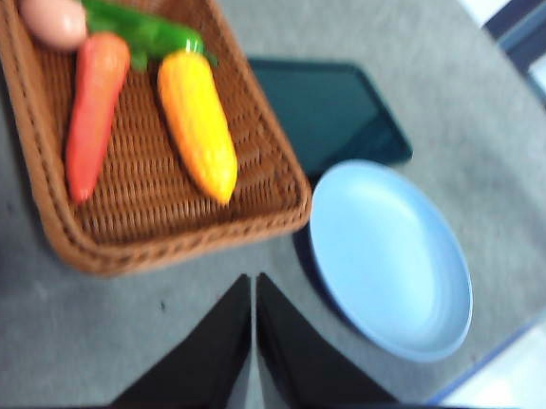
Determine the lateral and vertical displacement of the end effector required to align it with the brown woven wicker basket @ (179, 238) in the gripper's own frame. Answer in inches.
Move the gripper 1.9 inches left and 2.4 inches down.

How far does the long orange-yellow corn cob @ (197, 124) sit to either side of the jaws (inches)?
It's 1.8 inches left.

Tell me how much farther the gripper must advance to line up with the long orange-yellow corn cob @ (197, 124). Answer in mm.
The long orange-yellow corn cob @ (197, 124): 240 millimeters.

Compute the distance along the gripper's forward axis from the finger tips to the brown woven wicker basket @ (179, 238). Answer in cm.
The brown woven wicker basket @ (179, 238): 14.2 centimeters.

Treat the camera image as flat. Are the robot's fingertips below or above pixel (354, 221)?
In the camera image, the robot's fingertips are below pixel (354, 221).

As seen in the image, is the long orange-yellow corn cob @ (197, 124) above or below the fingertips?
The long orange-yellow corn cob @ (197, 124) appears above the fingertips in the image.

